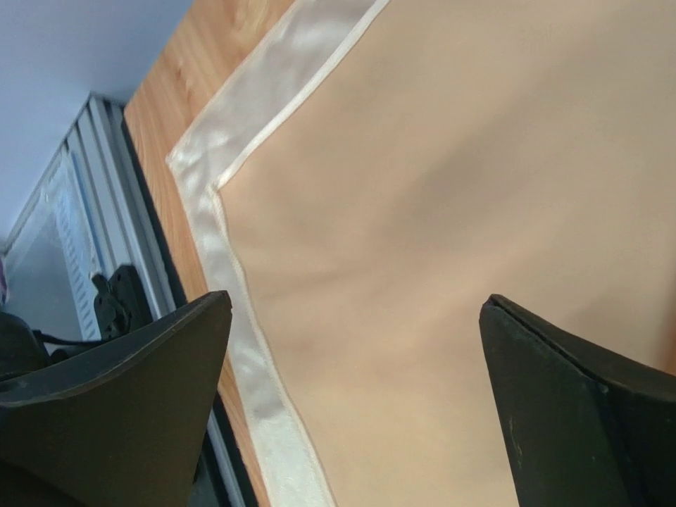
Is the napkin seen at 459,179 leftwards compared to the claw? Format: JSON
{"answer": false}
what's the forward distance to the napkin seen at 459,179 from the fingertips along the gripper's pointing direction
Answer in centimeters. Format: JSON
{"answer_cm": 9.7}
